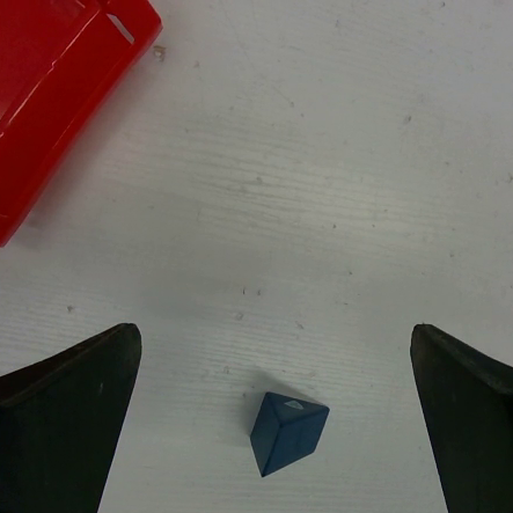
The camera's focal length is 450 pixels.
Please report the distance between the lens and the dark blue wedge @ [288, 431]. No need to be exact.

9 in.

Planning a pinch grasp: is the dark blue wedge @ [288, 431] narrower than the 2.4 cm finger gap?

No.

